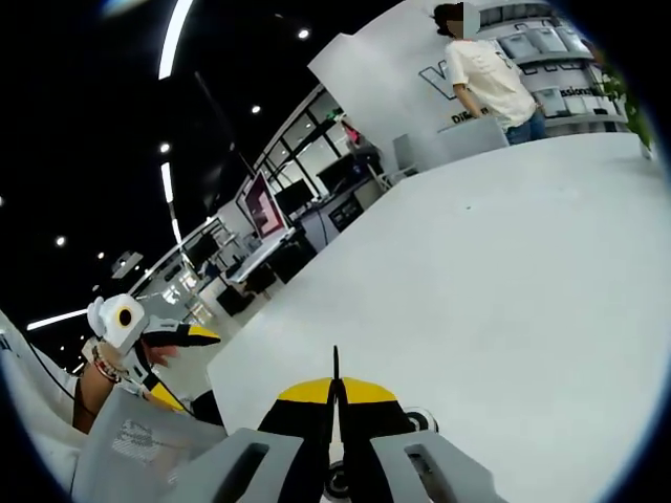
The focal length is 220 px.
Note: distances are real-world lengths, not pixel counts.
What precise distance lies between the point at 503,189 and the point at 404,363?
448 millimetres

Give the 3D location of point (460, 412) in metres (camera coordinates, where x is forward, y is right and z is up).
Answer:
(0.130, 0.098, -0.114)

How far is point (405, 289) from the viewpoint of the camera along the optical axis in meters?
0.316

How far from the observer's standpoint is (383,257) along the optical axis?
17.61 inches

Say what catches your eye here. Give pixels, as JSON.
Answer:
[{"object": "ring", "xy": [336, 362]}]

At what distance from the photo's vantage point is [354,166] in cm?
242.2

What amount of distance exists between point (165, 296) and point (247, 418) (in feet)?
17.321

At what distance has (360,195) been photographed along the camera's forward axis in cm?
232.4

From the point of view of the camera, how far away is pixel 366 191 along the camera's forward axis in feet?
7.752

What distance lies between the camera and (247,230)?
4.838m

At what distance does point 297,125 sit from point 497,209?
4.126m

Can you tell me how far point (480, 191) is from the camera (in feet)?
1.420

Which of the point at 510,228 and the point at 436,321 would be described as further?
the point at 510,228

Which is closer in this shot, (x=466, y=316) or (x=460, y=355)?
(x=460, y=355)

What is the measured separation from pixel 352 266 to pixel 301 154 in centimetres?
404.3

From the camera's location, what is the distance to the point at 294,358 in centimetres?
32.2

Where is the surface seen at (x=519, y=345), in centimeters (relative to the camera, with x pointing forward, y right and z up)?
(13.9, 16.2, -6.7)

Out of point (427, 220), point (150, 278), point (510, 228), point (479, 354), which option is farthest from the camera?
point (150, 278)
